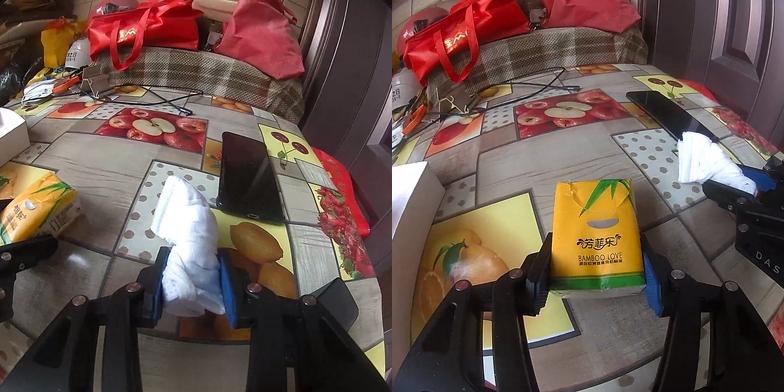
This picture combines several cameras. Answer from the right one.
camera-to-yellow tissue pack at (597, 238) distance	0.10 m.
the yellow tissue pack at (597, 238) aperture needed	0.05 m.
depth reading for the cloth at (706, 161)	0.14 m.
